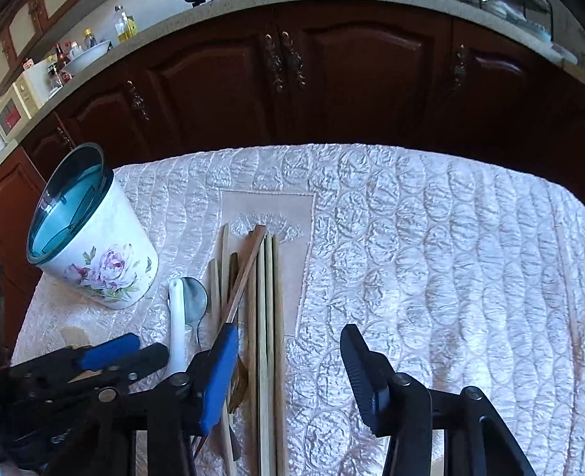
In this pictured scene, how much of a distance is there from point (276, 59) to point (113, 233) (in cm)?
52.5

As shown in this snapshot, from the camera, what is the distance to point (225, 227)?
0.25 metres

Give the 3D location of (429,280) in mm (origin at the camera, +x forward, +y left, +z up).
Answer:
(192, -117, -33)

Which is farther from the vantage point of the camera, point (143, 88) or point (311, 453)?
point (143, 88)

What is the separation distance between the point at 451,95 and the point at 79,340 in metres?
0.84

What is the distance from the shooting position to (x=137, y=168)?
297 mm

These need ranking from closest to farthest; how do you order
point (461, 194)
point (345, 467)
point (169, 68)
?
point (345, 467), point (461, 194), point (169, 68)

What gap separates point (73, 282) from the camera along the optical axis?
0.16 metres

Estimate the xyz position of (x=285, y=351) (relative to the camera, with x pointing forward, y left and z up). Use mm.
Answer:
(175, 5, -84)

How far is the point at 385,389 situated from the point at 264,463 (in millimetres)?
122

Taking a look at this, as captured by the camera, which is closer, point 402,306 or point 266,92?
point 402,306

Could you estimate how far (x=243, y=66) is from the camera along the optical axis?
0.50m

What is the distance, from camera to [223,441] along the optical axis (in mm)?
130

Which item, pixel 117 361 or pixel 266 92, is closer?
pixel 117 361

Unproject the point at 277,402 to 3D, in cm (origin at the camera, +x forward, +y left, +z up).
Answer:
(14.9, 1.0, -11.3)

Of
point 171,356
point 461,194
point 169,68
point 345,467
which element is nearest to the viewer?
point 345,467

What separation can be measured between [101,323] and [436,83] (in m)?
0.77

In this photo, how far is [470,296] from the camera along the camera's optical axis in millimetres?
176

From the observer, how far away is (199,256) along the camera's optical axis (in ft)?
0.80

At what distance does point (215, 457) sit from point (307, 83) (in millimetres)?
669

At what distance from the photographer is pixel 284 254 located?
0.747 feet

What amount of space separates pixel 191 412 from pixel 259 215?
0.21m

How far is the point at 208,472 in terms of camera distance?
0.12 meters
